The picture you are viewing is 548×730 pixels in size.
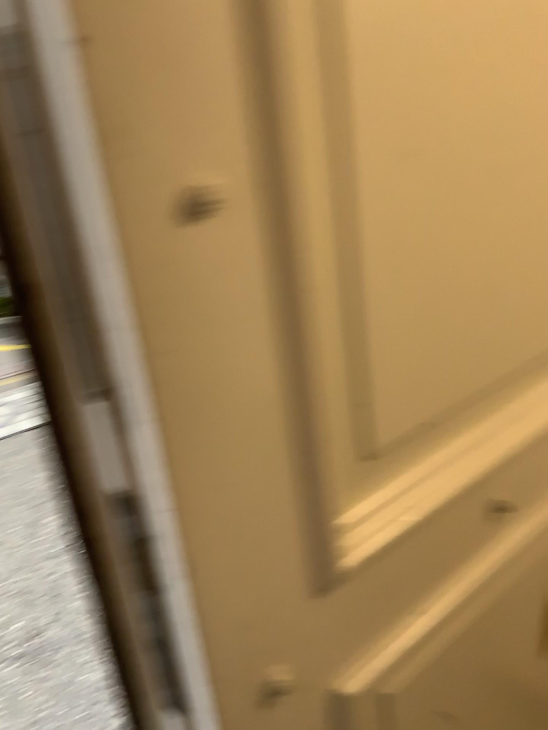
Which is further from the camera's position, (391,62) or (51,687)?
(51,687)

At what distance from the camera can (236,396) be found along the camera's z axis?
45 cm

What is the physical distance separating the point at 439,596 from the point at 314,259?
0.41 m

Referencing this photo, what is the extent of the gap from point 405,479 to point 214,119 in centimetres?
42

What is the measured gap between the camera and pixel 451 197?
57cm

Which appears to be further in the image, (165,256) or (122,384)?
(122,384)

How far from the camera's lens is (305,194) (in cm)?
47

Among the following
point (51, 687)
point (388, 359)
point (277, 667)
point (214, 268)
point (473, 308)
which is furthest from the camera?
point (51, 687)

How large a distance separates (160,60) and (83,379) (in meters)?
0.21

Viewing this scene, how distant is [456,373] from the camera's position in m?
0.61

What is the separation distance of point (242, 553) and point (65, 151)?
1.04 ft

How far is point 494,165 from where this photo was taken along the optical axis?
536 mm

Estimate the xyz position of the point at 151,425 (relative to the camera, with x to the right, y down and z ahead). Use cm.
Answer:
(-9, 5, 44)

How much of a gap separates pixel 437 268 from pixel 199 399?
28cm

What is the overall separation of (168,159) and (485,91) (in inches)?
12.4

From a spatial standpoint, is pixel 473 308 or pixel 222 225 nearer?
pixel 222 225

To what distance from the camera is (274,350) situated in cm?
44

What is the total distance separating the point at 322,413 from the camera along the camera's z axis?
49cm

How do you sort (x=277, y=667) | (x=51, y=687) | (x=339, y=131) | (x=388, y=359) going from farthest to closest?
1. (x=51, y=687)
2. (x=388, y=359)
3. (x=277, y=667)
4. (x=339, y=131)

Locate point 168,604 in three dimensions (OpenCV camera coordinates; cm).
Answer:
(-9, 20, 50)

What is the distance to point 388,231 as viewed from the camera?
1.89 ft

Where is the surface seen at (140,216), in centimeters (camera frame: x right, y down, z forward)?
(-8, -9, 38)

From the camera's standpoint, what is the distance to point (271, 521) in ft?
1.59
